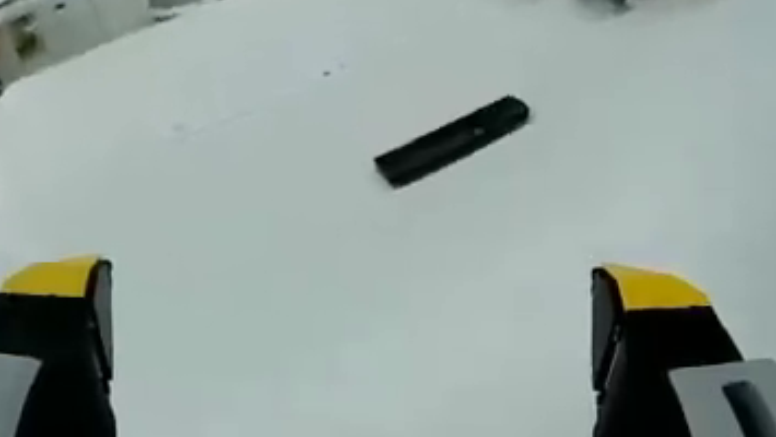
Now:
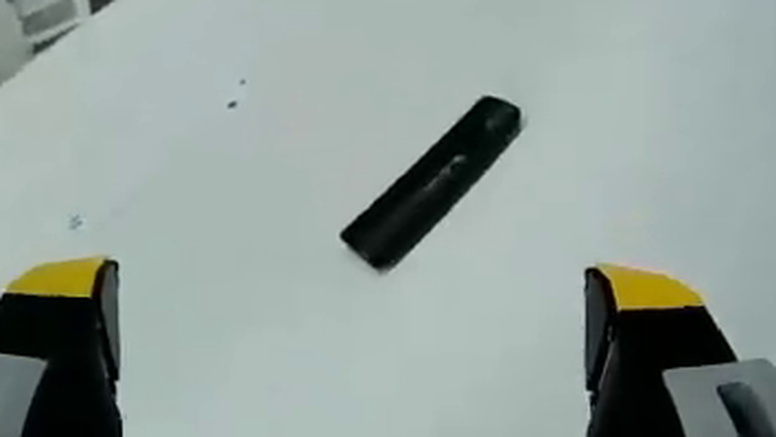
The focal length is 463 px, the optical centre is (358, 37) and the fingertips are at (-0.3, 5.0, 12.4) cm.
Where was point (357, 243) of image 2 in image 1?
[383, 166]
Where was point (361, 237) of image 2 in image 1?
[387, 163]
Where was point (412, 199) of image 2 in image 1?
[432, 148]
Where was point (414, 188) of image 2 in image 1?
[437, 141]
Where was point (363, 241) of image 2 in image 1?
[388, 166]
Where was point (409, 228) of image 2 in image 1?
[426, 165]
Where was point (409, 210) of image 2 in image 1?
[429, 154]
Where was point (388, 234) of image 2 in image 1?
[408, 166]
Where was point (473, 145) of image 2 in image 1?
[490, 123]
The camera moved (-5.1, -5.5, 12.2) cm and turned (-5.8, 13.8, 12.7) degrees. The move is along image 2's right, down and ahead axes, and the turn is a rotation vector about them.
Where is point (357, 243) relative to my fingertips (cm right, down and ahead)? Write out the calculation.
Same point in image 1: (383, 166)
Lens distortion: too large to triangulate
Estimated depth ≈ 26.9 cm
Right of the camera ≈ -0.1 cm
Down from the camera ≈ 12.9 cm
From the fingertips = (right, down, depth) − fingertips = (-0.1, 12.9, 26.9) − (-0.3, 5.0, 12.4) = (0.2, 7.9, 14.5) cm
Between the fingers? no
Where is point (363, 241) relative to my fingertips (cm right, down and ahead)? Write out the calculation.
Same point in image 1: (388, 166)
Lens distortion: too large to triangulate
Estimated depth ≈ 26.9 cm
Right of the camera ≈ 0.3 cm
Down from the camera ≈ 12.7 cm
From the fingertips = (right, down, depth) − fingertips = (0.3, 12.7, 26.9) − (-0.3, 5.0, 12.4) = (0.6, 7.7, 14.5) cm
Between the fingers? no
